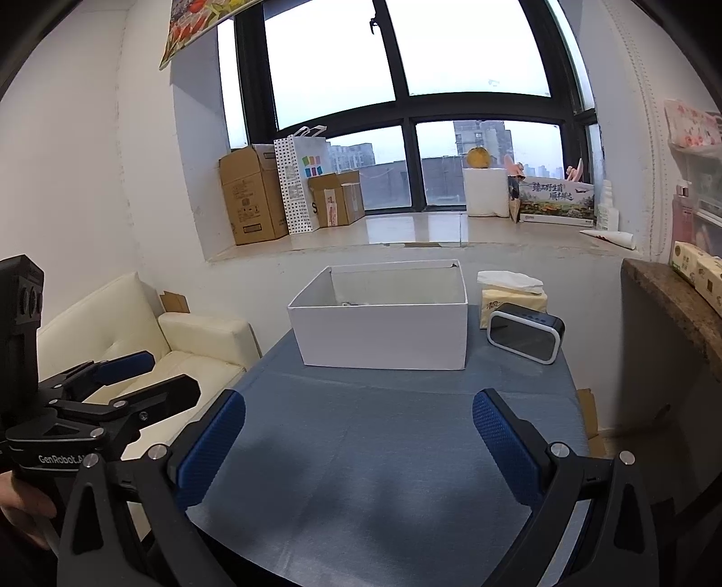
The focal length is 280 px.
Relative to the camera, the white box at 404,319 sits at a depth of 40 centimetres.
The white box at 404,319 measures 28 centimetres across.
